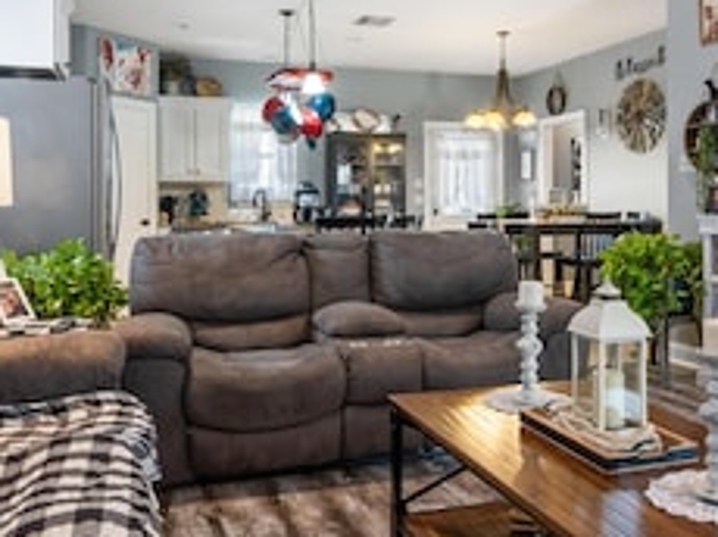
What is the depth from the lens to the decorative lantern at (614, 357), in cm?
194.8
